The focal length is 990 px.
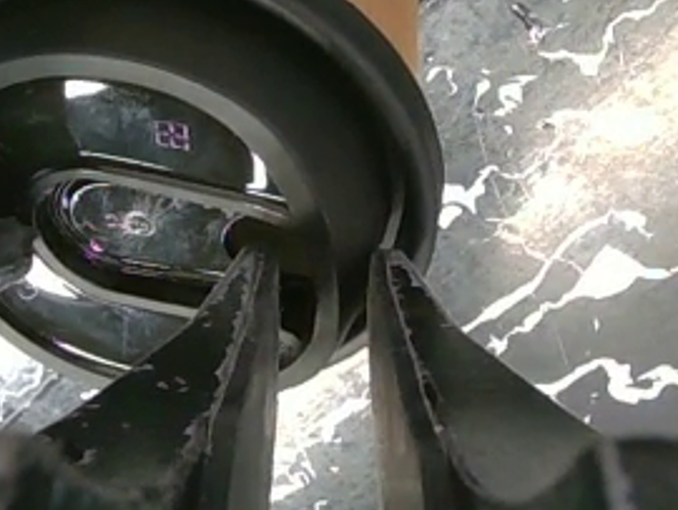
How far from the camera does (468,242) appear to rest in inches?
10.78

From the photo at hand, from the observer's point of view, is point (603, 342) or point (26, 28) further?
point (603, 342)

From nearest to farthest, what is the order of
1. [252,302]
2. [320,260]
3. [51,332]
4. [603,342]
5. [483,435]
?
[483,435]
[252,302]
[320,260]
[51,332]
[603,342]

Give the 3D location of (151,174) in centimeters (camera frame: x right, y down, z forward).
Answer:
(-2.6, -1.1, 13.7)

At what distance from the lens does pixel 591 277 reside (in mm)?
274

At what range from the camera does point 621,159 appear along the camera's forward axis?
24.8 centimetres

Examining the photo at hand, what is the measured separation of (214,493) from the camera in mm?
66

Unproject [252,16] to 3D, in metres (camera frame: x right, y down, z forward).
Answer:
(-0.012, -0.032, 0.130)

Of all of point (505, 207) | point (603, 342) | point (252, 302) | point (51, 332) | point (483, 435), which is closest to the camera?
point (483, 435)

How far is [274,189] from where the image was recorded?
134mm

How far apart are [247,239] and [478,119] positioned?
0.12 m

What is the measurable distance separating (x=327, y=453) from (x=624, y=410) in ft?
0.33

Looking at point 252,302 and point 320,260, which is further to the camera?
point 320,260

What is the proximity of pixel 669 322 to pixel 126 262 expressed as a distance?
0.18 meters

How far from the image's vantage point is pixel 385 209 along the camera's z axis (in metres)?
0.14

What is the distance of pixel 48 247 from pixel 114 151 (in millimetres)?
24

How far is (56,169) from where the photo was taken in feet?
0.46

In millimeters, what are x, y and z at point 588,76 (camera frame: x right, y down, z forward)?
(60, -43, 234)

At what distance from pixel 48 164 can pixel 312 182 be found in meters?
0.04

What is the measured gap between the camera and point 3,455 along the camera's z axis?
3.6cm

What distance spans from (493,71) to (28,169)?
13.1 centimetres

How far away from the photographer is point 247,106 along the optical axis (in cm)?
12.4
